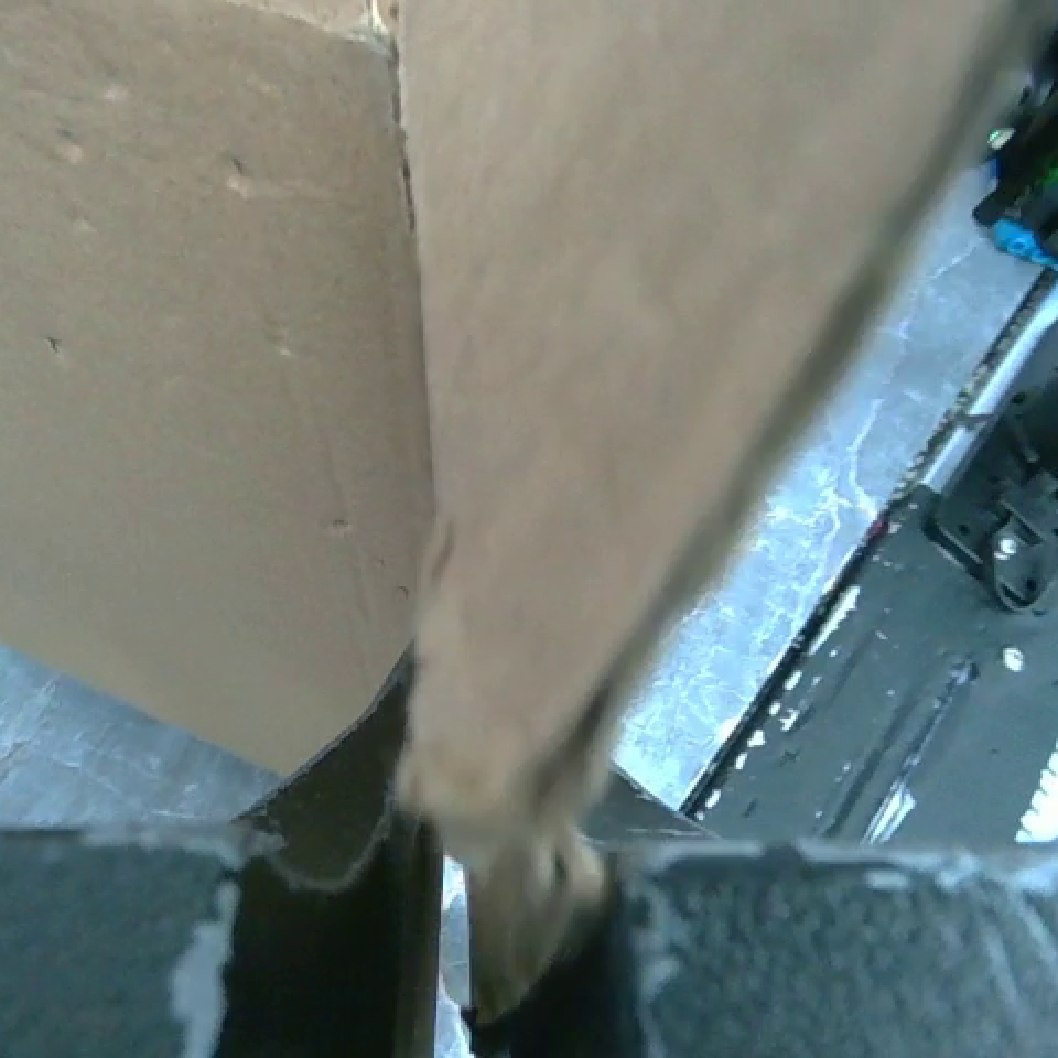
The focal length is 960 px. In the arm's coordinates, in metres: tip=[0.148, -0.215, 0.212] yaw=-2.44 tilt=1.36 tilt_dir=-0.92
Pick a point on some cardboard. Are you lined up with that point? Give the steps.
Cardboard: pixel (7, 225)
Going straight down, the gripper lands at: (333, 848)
Offset right in the picture: about -0.069 m
Offset up in the picture: about 0.041 m
Picture right, in the arm's axes = (cos(yaw), sin(yaw)) = (cos(-2.44), sin(-2.44)) = (-0.764, -0.645)
Picture up, in the arm's axes = (-sin(yaw), cos(yaw)) = (0.645, -0.764)
Move = offset right * picture right + offset up * picture up = -0.069 * (-0.764, -0.645) + 0.041 * (0.645, -0.764) = (0.079, 0.013) m
New position = tip + move = (0.148, -0.215) + (0.079, 0.013) = (0.227, -0.202) m
Distance to move = sqrt(0.079^2 + 0.013^2) = 0.080 m
Lined up (within 0.02 m)? 0.080 >= 0.02, so no
